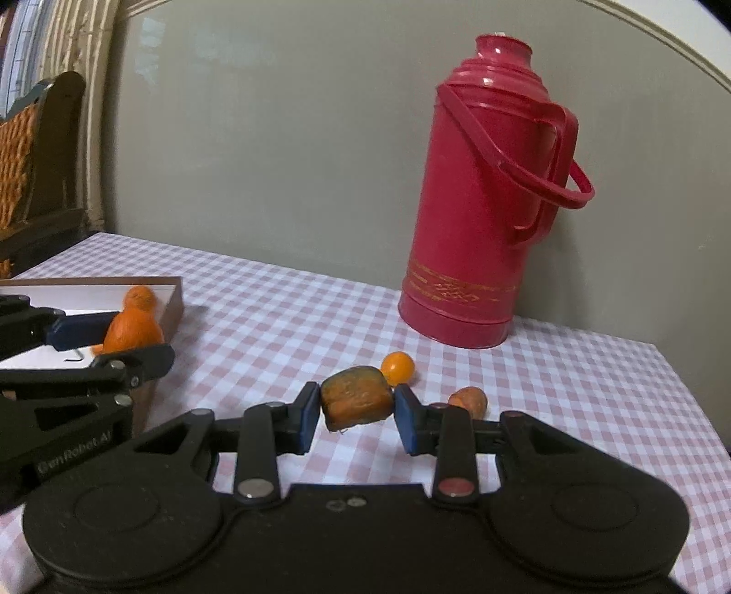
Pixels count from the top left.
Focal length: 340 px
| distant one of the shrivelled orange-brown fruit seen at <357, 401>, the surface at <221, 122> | surface at <221, 122> |
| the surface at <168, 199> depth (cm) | 58.1 |
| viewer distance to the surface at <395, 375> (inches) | 11.7 |
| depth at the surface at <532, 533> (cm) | 4.1 |
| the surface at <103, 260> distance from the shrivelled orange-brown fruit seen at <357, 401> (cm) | 57.8 |
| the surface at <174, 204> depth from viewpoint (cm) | 58.2 |
